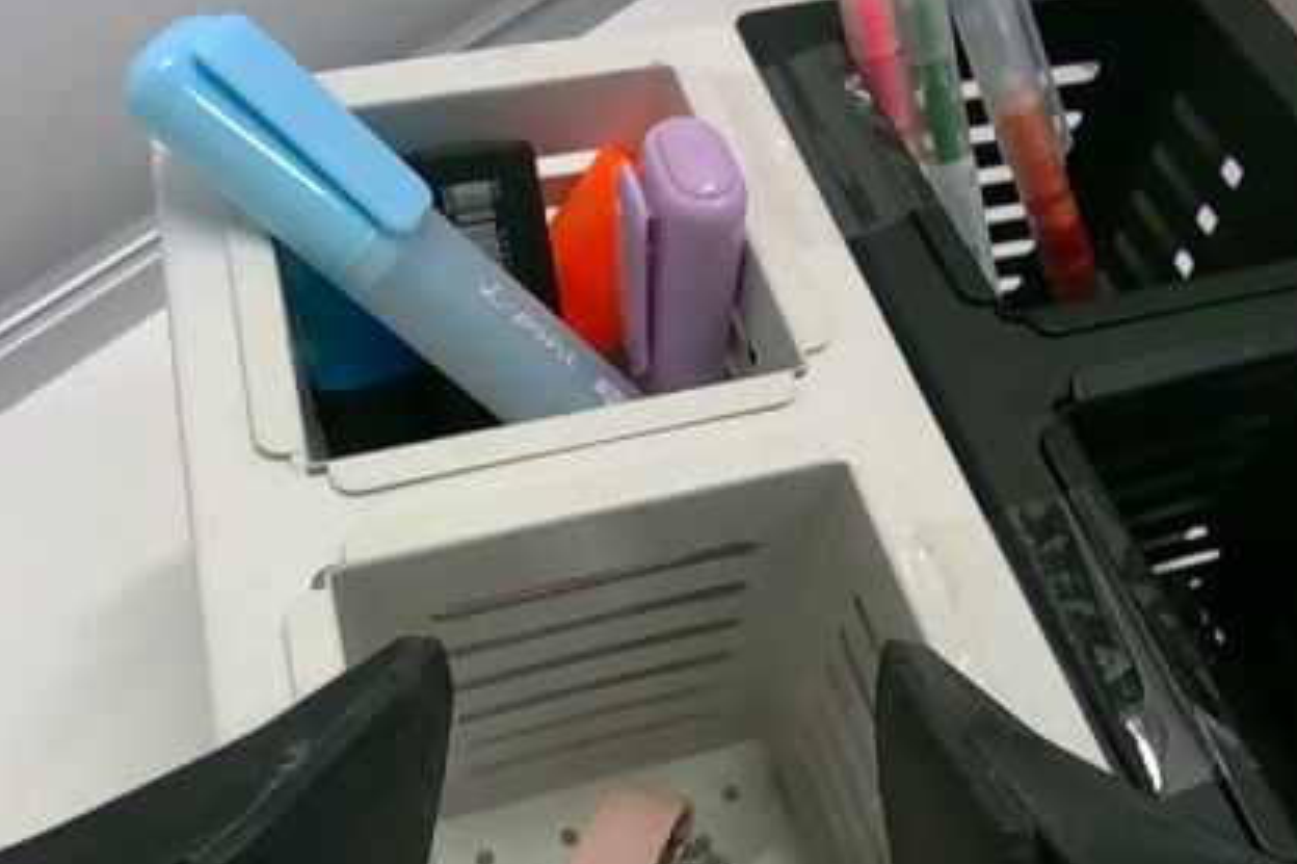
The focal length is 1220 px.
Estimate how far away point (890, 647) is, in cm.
14.1
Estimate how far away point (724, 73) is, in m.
0.220
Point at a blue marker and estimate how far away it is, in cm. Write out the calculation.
Location: (213, 85)
Edges: (334, 285), (424, 185)
Size in the image = √((424 - 334)² + (285 - 185)²) = 135 px
Physical size ≈ 2.1 cm
Distance from the camera = focal length × physical size / size in the image = 1220 × 2.1 / 135 = 19.0 cm
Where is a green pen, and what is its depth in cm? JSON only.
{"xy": [940, 132], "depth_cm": 23.4}
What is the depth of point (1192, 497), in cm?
22.4
